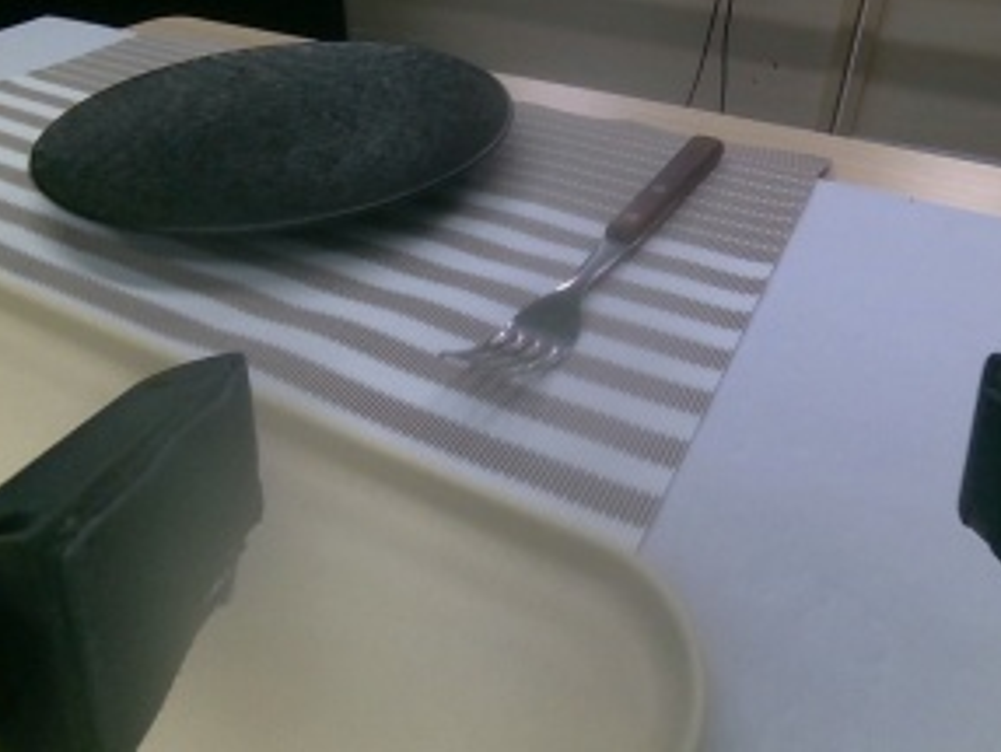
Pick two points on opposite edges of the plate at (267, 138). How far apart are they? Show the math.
Real size ≈ 19.9 cm
Edges: (31, 164), (508, 111)
Size in the image = √((508 − 31)² + (164 − 111)²) = 480 px
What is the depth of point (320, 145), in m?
0.35
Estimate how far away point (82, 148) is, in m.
0.33
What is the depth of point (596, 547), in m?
0.17
